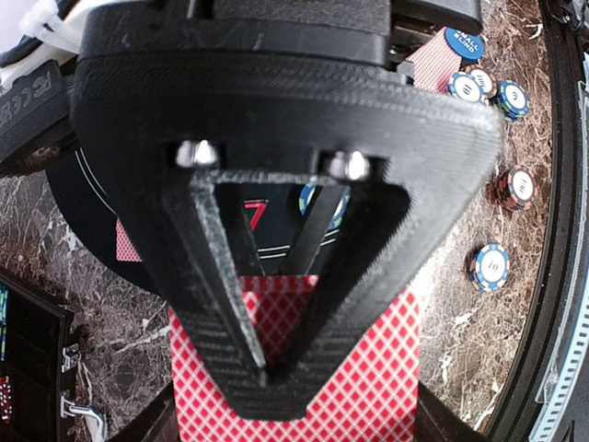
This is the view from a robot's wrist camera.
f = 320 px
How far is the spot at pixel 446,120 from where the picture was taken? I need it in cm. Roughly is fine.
4 centimeters
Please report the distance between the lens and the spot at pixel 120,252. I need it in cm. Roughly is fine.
26 centimeters
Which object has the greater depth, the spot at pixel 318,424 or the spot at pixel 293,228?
the spot at pixel 293,228
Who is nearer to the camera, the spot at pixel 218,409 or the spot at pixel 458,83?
the spot at pixel 218,409
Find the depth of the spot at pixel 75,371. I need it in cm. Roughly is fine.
25 centimeters
